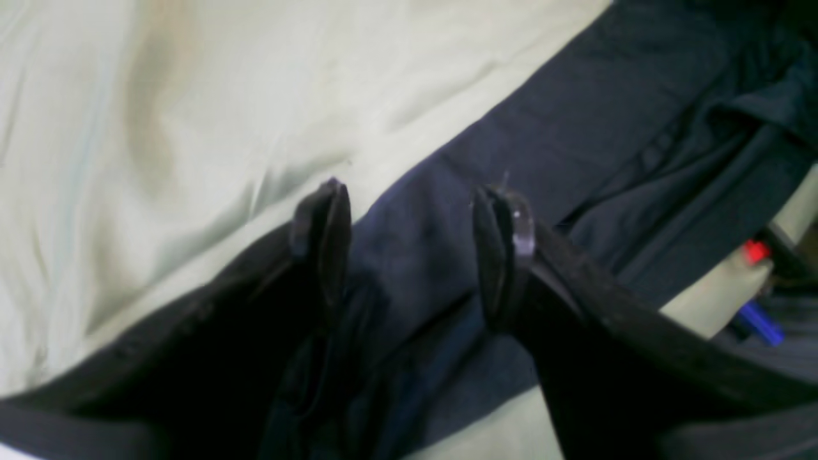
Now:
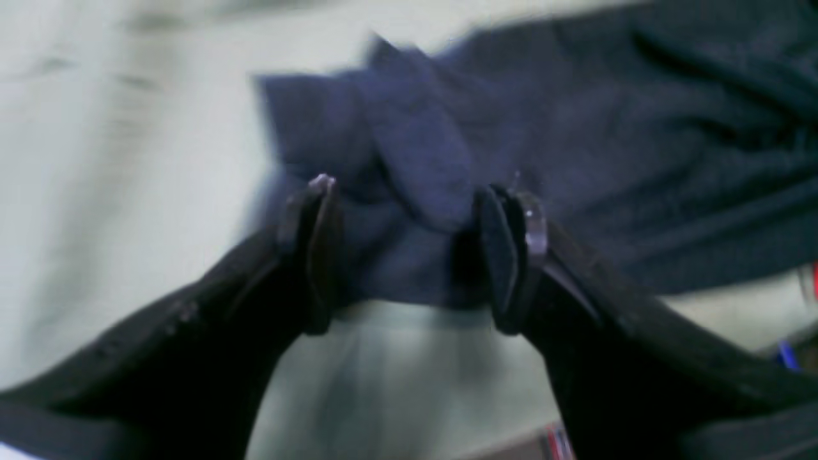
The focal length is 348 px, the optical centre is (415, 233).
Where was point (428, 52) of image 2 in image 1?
hidden
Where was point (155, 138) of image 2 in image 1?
hidden
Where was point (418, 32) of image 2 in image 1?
hidden
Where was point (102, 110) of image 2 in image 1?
hidden
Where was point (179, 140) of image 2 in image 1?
hidden
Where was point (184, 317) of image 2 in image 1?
on the gripper
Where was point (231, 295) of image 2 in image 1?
on the gripper
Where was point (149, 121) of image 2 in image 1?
hidden
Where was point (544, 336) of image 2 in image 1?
on the gripper
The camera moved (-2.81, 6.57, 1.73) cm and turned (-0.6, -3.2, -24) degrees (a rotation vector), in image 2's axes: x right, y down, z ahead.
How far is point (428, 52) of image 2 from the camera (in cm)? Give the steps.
Match in image 1: hidden, so can't triangulate
Depth by eye ≈ 18.0 cm
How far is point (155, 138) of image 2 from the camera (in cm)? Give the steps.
Match in image 1: hidden, so can't triangulate
Depth by eye ≈ 17.1 cm
